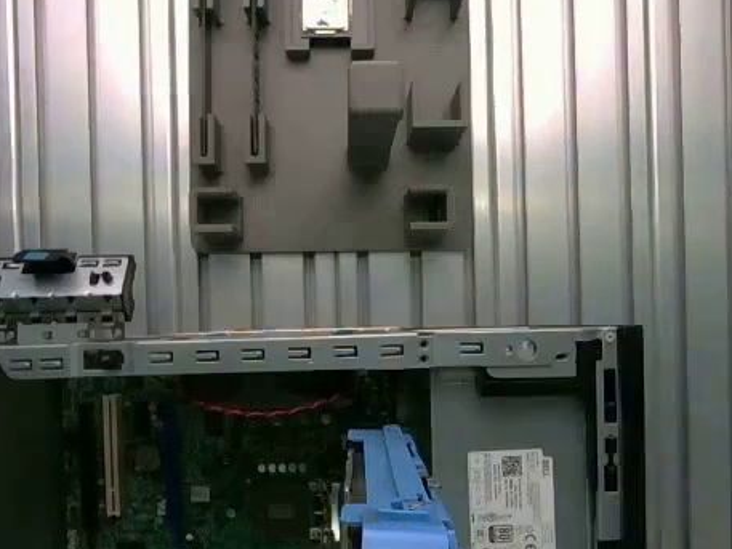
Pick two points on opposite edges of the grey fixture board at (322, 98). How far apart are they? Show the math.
Real size ≈ 20.0 cm
Opposite edges: (192, 99), (469, 97)
Size in pixels = sqrt((469 - 192)^2 + (99 - 97)^2) = 277 px
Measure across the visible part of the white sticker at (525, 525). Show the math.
Real size ≈ 4.2 cm
Opposite edges: (472, 527), (555, 525)
Size in pixels = sqrt((555 - 472)^2 + (527 - 525)^2) = 83 px
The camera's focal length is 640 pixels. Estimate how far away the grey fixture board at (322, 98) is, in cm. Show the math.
Depth = focal length * real size / size in pixels = 640 * 20.0 / 277 = 46.2 cm
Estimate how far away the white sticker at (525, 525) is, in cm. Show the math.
Depth = focal length * real size / size in pixels = 640 * 4.2 / 83 = 32.4 cm
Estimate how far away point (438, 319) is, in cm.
47.5
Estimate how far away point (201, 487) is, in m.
0.457
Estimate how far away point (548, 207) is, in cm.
47.5
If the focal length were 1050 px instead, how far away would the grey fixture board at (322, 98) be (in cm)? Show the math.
Depth = focal length * real size / size in pixels = 1050 * 20.0 / 277 = 75.8 cm
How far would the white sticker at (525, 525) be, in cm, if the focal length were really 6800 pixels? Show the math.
Depth = focal length * real size / size in pixels = 6800 * 4.2 / 83 = 344.1 cm
